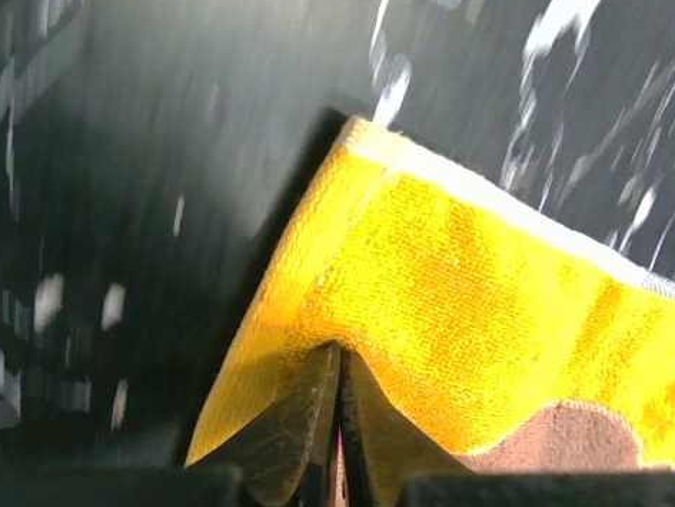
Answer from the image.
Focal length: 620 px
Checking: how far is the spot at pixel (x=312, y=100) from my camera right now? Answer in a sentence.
It's about 12.0 cm away.
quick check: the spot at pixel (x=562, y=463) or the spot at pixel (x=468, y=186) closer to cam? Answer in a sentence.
That would be the spot at pixel (x=468, y=186).
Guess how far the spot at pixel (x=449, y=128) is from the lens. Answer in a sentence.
Its depth is about 13.5 cm.
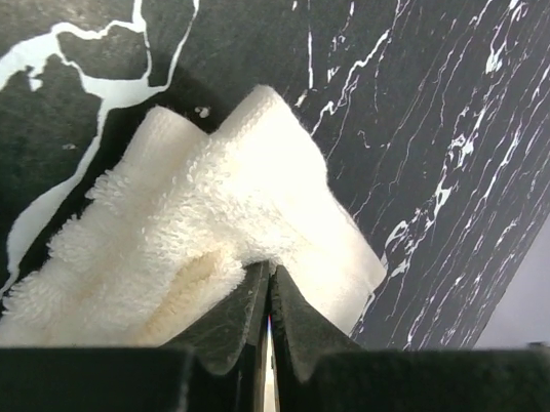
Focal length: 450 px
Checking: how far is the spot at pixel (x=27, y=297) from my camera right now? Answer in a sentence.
It's about 9.8 cm away.
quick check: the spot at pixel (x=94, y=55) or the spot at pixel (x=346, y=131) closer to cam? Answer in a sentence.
That would be the spot at pixel (x=94, y=55).
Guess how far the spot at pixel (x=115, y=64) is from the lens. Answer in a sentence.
Its depth is about 9.2 cm.
